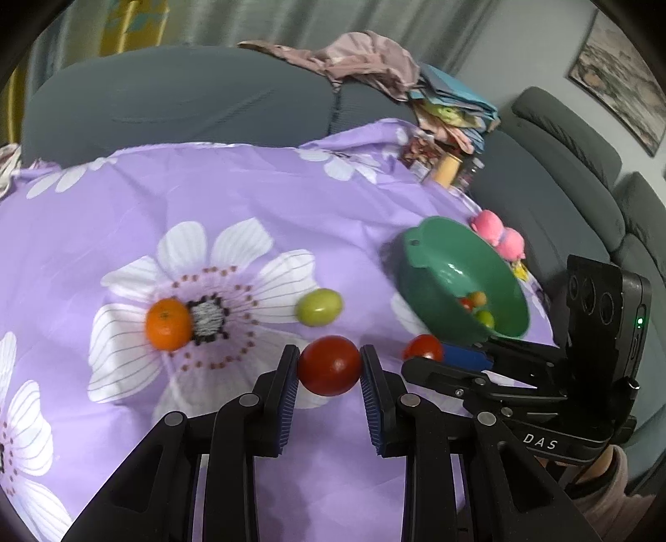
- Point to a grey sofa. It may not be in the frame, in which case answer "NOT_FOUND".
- (167, 96)
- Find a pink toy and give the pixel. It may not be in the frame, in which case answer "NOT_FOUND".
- (500, 233)
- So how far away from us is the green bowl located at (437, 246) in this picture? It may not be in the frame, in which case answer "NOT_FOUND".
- 368 mm
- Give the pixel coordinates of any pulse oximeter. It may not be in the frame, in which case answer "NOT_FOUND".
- NOT_FOUND
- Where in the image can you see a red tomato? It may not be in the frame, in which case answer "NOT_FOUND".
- (329, 366)
